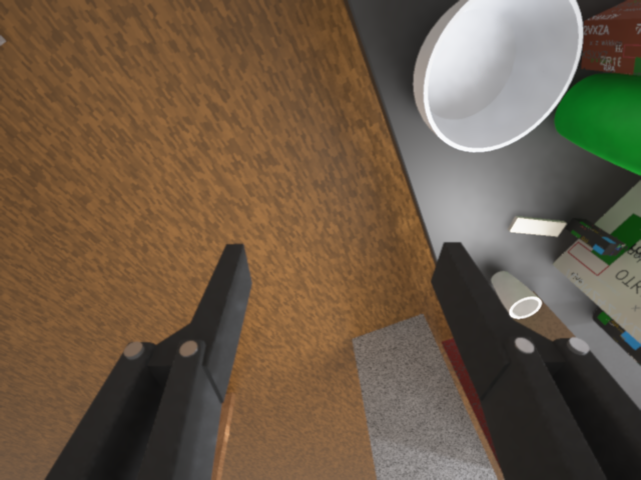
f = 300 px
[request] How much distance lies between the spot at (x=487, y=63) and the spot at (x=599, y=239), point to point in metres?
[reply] Roughly 0.285 metres
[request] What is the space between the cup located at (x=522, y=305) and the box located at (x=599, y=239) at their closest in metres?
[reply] Roughly 0.094 metres
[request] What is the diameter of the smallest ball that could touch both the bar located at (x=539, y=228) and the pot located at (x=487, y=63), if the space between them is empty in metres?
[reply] Roughly 0.163 metres
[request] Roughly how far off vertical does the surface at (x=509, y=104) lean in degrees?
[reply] Roughly 18 deg
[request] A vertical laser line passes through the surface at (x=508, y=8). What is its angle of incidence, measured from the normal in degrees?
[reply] Roughly 66 deg
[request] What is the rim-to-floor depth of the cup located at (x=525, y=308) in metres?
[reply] Roughly 0.066 metres
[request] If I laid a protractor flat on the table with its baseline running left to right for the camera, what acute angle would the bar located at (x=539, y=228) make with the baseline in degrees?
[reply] Roughly 8 deg
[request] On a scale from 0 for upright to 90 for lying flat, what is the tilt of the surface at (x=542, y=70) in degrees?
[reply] Roughly 10 deg
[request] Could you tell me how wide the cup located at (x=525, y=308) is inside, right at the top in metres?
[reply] Roughly 0.040 metres
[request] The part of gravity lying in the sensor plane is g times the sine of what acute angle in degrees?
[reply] Roughly 35 deg
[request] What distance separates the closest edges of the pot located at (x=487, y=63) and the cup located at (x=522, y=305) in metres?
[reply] Roughly 0.251 metres
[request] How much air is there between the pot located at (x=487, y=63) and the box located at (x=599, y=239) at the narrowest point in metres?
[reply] Roughly 0.223 metres
